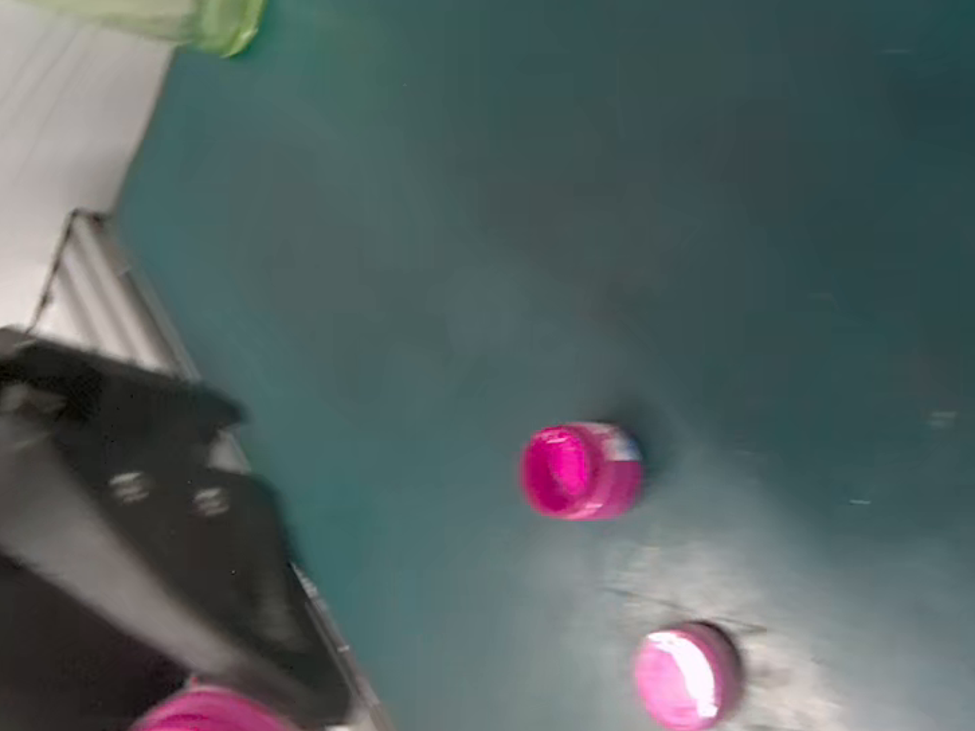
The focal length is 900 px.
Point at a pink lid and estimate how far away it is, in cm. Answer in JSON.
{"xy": [684, 661], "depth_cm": 30.5}
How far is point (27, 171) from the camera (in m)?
0.645
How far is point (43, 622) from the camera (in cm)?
18.8
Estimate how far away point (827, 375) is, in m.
0.288
